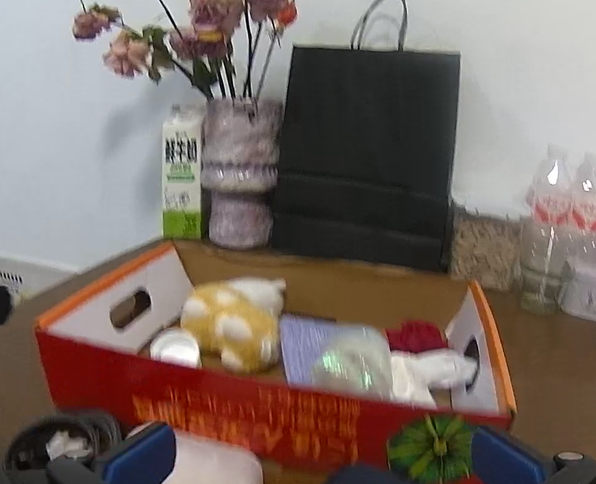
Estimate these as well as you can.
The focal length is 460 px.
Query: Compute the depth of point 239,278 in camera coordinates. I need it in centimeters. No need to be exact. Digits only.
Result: 49
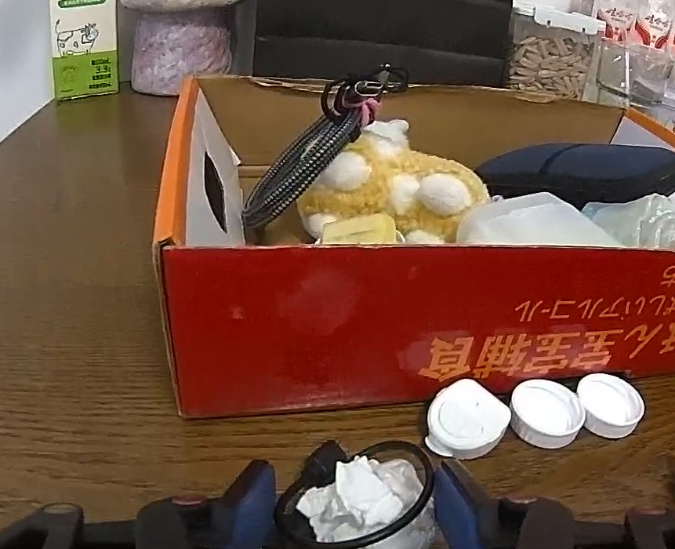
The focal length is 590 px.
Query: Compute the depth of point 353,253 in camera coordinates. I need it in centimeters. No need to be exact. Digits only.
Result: 17
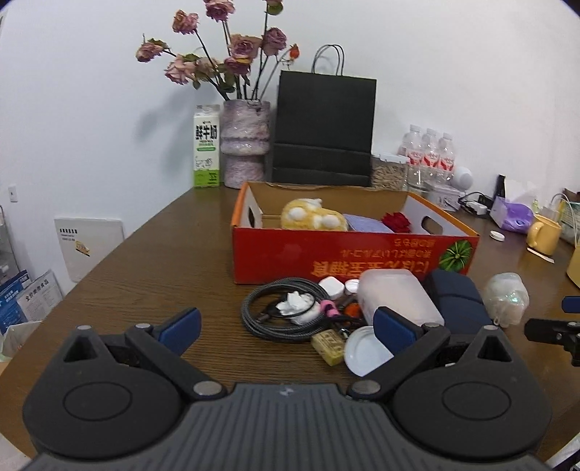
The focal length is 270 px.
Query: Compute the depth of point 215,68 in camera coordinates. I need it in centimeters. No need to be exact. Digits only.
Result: 58
